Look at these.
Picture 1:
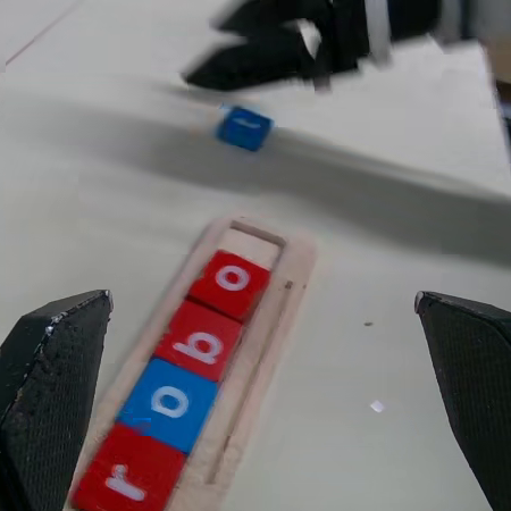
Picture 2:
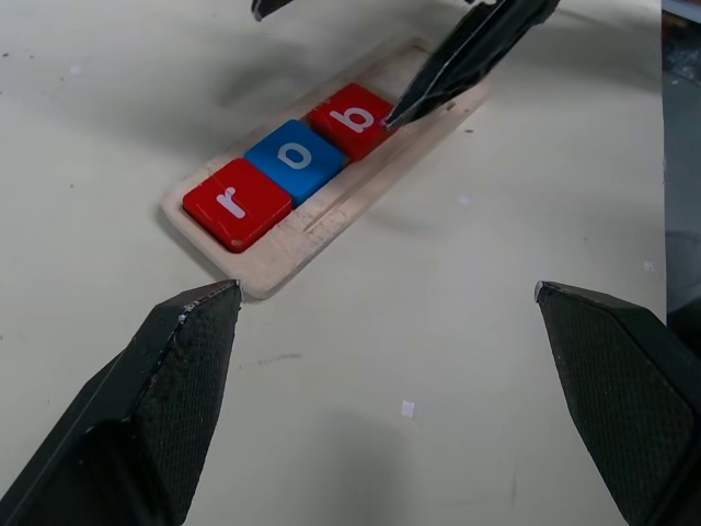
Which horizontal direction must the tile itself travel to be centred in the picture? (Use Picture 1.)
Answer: Right
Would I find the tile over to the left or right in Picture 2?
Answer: Left
